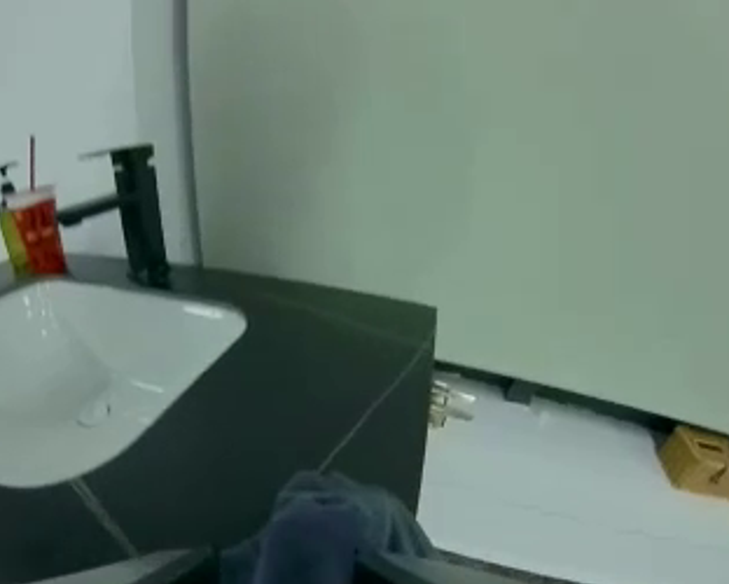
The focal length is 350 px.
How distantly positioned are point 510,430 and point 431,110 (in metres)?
0.606

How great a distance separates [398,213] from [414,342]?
347mm

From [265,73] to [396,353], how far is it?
1.794ft

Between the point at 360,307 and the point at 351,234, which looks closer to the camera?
the point at 360,307

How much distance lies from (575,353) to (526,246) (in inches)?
9.05

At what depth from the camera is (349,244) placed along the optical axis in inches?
26.25

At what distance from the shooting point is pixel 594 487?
589 millimetres

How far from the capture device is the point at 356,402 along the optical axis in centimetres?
24.5

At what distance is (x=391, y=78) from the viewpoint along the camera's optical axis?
1.815 feet

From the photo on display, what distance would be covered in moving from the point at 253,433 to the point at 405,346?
16.7cm

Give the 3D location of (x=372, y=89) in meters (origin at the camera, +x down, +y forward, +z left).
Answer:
(-0.326, 0.564, -0.022)

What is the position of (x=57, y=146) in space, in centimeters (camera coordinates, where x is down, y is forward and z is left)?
(-33.6, 54.6, 58.4)

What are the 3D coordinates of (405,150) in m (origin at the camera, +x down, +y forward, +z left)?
(-0.231, 0.591, -0.070)

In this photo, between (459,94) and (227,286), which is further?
(459,94)

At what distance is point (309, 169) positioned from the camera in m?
0.630

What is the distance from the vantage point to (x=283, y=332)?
0.321 meters

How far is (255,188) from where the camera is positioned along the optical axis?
2.160 feet

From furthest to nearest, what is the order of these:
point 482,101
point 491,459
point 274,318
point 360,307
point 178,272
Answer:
point 491,459, point 482,101, point 178,272, point 360,307, point 274,318

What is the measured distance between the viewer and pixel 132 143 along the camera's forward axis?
0.524m

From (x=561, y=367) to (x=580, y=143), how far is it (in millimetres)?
394

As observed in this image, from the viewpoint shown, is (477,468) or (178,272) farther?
(477,468)

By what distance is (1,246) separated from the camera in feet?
1.555

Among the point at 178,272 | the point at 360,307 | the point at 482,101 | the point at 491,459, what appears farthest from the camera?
the point at 491,459
